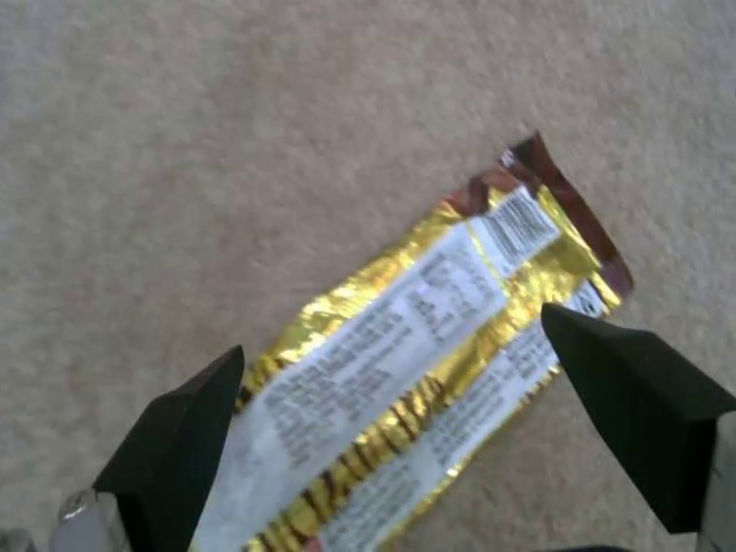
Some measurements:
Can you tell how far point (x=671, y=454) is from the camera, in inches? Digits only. 3.0
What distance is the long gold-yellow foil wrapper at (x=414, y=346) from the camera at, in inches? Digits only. 5.6
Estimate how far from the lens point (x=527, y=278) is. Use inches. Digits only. 6.1
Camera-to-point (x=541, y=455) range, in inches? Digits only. 5.6
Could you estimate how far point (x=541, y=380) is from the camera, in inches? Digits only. 5.8
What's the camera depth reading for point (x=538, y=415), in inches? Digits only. 5.7
